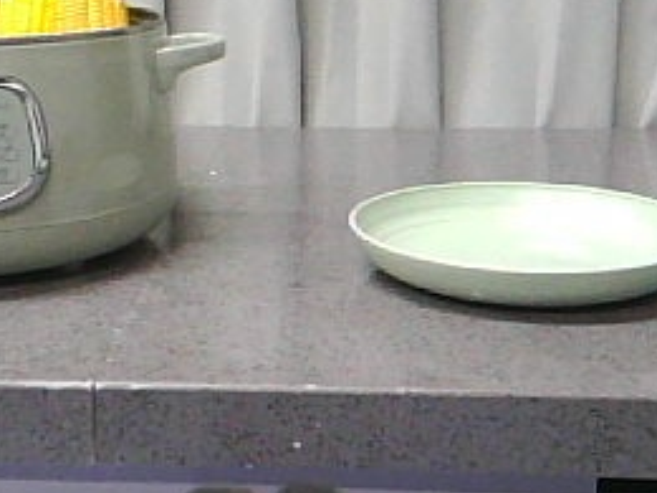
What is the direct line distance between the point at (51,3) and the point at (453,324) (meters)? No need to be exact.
0.34

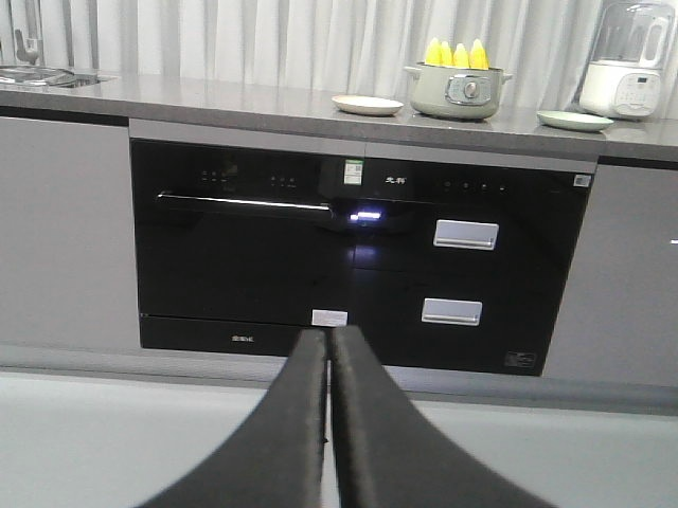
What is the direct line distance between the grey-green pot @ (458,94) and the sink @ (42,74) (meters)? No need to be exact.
1.21

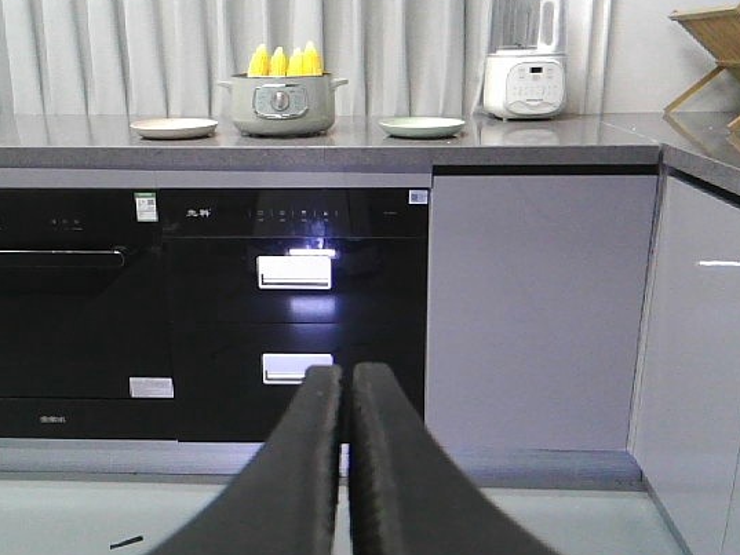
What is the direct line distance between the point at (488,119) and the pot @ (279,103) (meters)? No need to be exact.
0.66

